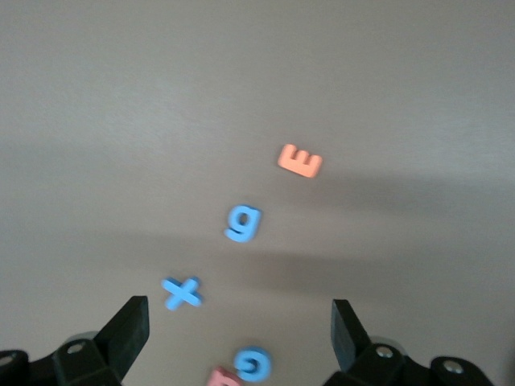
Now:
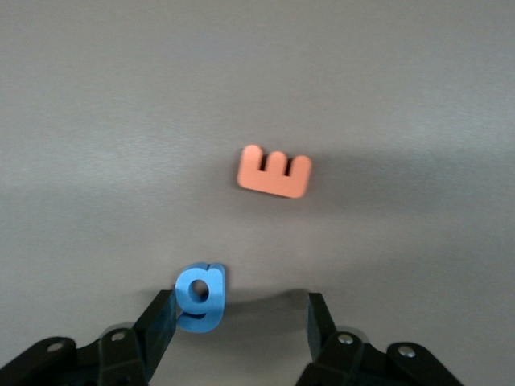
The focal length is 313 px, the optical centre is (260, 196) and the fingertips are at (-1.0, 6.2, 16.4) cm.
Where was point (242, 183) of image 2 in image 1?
[279, 164]
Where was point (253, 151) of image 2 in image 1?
[290, 147]
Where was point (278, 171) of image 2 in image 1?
[302, 161]
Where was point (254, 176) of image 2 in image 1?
[287, 161]
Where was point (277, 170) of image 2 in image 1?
[301, 160]
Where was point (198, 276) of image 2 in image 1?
[244, 211]
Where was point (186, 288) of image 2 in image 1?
[235, 218]
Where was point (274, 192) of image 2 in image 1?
[298, 172]
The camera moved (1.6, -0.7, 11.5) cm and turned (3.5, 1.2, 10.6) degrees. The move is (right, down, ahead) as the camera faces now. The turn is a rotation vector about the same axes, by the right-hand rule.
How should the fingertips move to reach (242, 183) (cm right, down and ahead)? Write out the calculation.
Match in image 1: (279, 164)
Lens distortion: small
Without the rotation = (279, 164) rotated by (-3.5, -1.2, -10.6) degrees = (268, 181)
Parallax in x = 268 - 242 = 26 px
Pixels from centre = 268 - 260 = 8 px
Depth = (focal length × move right - pixels from centre × move ahead) / parallax = (313 × 1.6 - 8 × 11.5) / 26 = (500.8 - 92) / 26 = 408.8 / 26 = 15.7 cm
Right of the camera = (x - centre x) × depth / focal length = (242 - 260) × 15.7 / 313 = -0.9 cm
Down from the camera = (y - centre y) × depth / focal length = (183 - 196) × 15.7 / 313 = -0.7 cm
From the fingertips = (right, down, depth) - fingertips = (-0.9, -0.7, 15.7) - (-1.0, 6.2, 16.4) = (0.1, -6.9, -0.7) cm
Between the fingers? no
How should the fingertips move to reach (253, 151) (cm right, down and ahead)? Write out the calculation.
Match in image 1: (290, 147)
Lens distortion: small
Without the rotation = (290, 147) rotated by (-3.5, -1.2, -10.6) degrees = (276, 162)
Parallax in x = 276 - 253 = 23 px
Pixels from centre = 276 - 260 = 16 px
Depth = (focal length × move right - pixels from centre × move ahead) / parallax = (313 × 1.6 - 16 × 11.5) / 23 = (500.8 - 184) / 23 = 316.8 / 23 = 13.8 cm
Right of the camera = (x - centre x) × depth / focal length = (253 - 260) × 13.8 / 313 = -0.3 cm
Down from the camera = (y - centre y) × depth / focal length = (151 - 196) × 13.8 / 313 = -2.0 cm
From the fingertips = (right, down, depth) - fingertips = (-0.3, -2.0, 13.8) - (-1.0, 6.2, 16.4) = (0.7, -8.2, -2.6) cm
Between the fingers? no
